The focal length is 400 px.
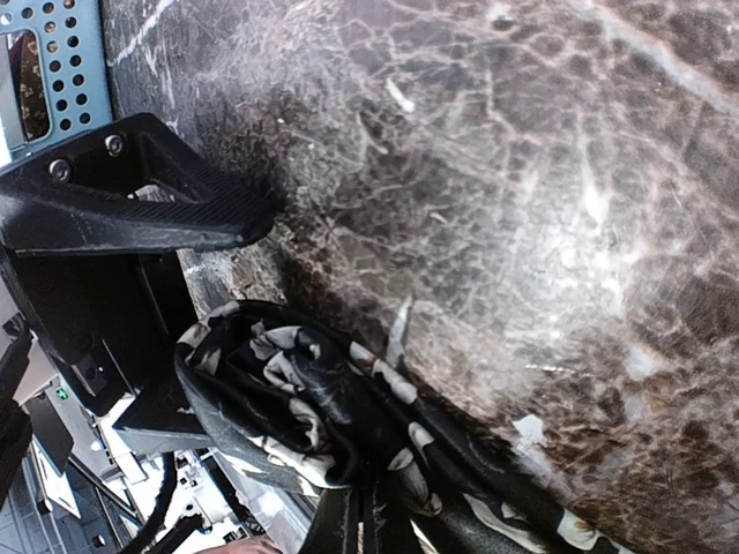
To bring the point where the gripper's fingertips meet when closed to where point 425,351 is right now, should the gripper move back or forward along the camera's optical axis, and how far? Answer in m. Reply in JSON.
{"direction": "back", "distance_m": 0.021}

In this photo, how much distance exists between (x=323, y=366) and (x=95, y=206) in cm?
6.6

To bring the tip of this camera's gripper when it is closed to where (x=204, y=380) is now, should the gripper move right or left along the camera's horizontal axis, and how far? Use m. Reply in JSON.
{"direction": "left", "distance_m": 0.037}

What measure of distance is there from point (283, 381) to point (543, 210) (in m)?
0.066

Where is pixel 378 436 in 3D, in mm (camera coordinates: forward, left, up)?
(77, -4, -33)

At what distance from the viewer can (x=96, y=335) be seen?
0.121 m

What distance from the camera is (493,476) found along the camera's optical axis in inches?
2.55

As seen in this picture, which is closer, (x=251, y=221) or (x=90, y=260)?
(x=251, y=221)

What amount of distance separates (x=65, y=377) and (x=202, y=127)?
0.360ft

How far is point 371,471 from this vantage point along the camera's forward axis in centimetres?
7.6

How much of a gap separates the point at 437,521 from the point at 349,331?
47mm

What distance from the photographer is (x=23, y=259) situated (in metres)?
0.089

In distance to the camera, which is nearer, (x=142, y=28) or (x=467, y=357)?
(x=467, y=357)

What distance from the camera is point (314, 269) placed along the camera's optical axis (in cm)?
9.3

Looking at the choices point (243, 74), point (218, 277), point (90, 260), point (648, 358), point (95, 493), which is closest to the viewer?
point (648, 358)

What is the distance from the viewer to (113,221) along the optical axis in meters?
0.079

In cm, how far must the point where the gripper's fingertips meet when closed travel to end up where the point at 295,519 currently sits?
22.1

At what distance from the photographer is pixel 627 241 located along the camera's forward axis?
37mm

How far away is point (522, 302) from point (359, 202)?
34mm

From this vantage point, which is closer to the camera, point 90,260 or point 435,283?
point 435,283

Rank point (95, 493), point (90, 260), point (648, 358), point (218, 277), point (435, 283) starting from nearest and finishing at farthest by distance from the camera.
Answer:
point (648, 358) → point (435, 283) → point (90, 260) → point (218, 277) → point (95, 493)

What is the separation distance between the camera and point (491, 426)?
0.066 meters

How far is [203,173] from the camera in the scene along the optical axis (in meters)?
0.098

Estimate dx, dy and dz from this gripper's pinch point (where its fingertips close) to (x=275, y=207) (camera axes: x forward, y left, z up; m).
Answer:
(0.002, 0.021, 0.069)

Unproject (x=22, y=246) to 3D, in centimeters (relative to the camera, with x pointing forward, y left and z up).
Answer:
(8.0, 9.1, 0.9)

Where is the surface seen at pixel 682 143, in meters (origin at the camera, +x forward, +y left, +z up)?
(0.028, -0.032, 0.013)

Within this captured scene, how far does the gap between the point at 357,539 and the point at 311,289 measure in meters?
0.059
